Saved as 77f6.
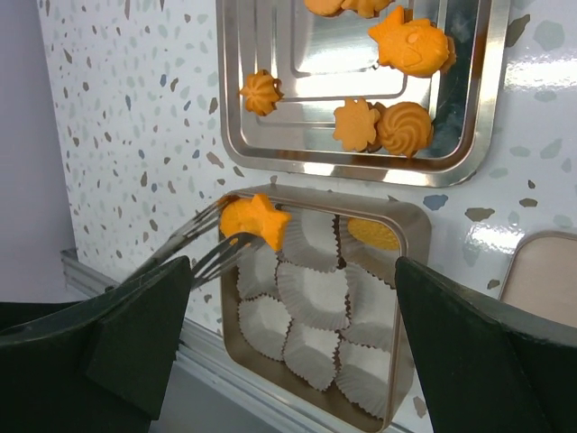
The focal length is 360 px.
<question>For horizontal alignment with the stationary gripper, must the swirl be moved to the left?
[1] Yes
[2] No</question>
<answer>[1]</answer>
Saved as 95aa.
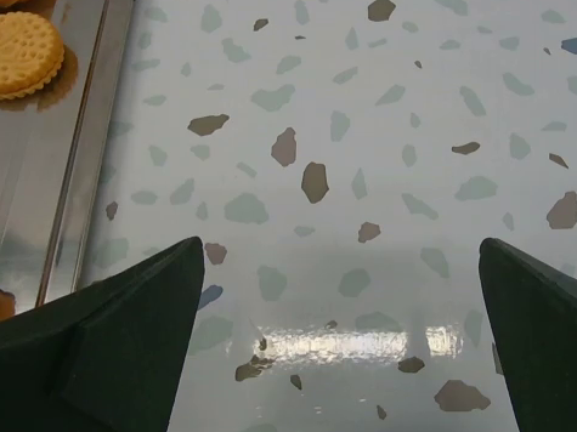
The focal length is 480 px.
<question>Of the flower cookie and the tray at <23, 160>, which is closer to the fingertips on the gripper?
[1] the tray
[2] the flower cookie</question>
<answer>[1]</answer>
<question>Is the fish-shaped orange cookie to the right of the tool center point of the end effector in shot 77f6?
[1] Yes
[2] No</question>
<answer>[1]</answer>
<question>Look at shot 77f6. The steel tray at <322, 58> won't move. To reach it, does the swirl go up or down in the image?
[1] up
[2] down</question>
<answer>[1]</answer>
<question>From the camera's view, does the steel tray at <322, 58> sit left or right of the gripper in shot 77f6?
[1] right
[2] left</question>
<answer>[1]</answer>
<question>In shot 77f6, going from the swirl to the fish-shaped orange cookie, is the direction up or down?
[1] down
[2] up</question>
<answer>[2]</answer>
